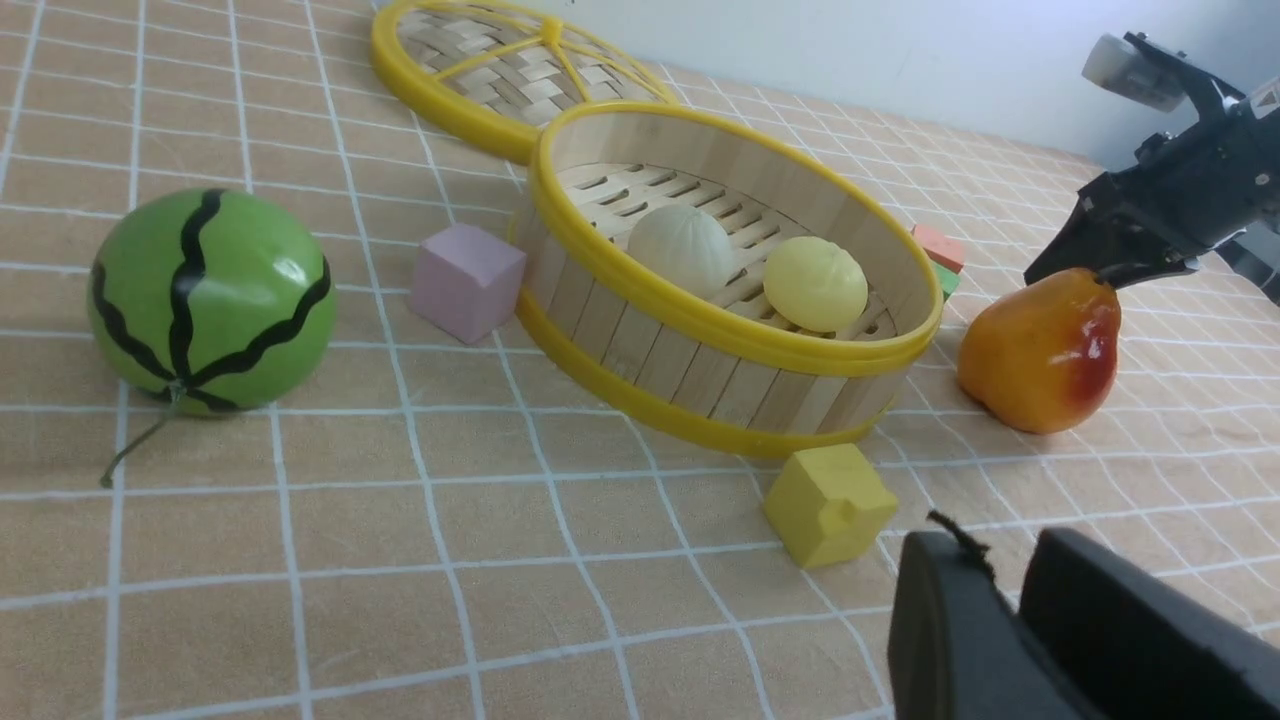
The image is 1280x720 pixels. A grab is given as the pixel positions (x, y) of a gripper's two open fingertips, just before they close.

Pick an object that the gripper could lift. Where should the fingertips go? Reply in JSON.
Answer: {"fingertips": [[751, 532], [901, 532]]}

